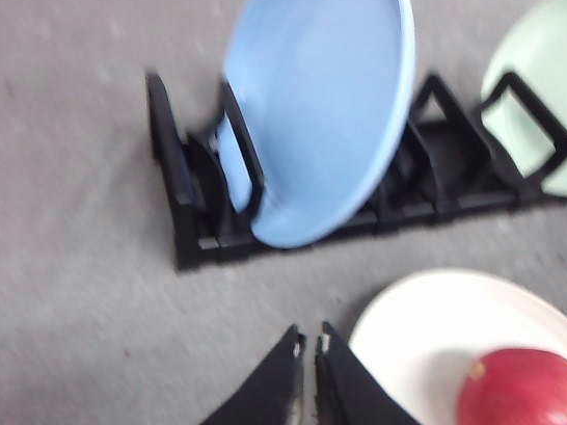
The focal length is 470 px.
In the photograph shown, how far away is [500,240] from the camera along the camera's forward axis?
0.408 metres

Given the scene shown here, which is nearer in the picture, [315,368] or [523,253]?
[315,368]

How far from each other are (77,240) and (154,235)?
0.051m

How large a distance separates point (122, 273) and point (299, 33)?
0.214 meters

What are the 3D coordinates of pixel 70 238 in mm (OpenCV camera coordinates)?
(-149, 18, 340)

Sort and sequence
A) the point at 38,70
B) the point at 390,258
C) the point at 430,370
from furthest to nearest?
the point at 38,70 → the point at 390,258 → the point at 430,370

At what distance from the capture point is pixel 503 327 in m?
0.339

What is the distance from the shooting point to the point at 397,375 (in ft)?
1.007

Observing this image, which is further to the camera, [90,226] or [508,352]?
[90,226]

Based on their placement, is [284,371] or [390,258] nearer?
[284,371]

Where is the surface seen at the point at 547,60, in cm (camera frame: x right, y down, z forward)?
(25.9, -14.9, 45.6)

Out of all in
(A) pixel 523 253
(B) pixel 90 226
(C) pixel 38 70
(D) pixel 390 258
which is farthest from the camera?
(C) pixel 38 70

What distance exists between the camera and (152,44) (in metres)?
0.498

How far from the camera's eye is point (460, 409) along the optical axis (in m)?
0.275

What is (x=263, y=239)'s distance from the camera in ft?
1.074

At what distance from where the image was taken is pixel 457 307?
0.343 m

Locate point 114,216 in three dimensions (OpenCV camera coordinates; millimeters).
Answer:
(-124, 3, 358)

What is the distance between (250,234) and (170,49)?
261 mm

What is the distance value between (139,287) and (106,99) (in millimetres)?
197

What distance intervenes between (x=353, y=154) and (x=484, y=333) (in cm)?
16.9

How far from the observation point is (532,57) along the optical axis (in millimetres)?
462

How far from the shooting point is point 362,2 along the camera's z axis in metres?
0.295

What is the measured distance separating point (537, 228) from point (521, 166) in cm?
5.9
